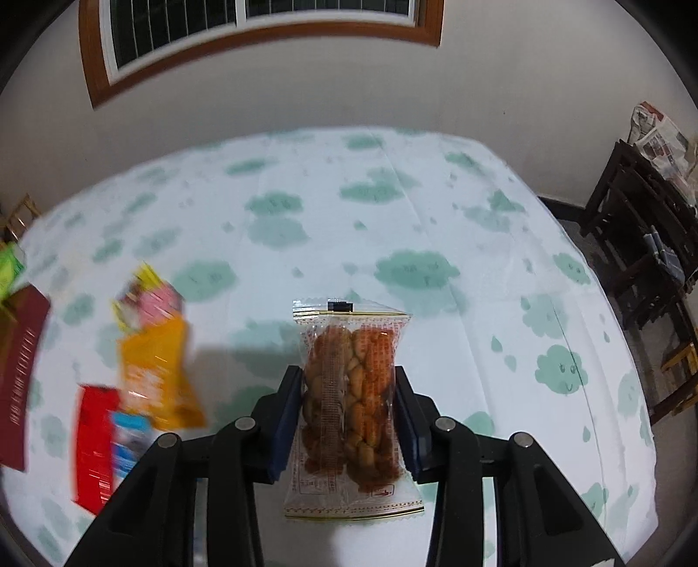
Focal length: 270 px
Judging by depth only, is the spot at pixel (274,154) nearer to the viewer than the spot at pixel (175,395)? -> no
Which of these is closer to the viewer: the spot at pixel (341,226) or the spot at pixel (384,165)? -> the spot at pixel (341,226)
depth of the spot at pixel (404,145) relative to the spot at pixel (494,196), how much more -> 76 mm
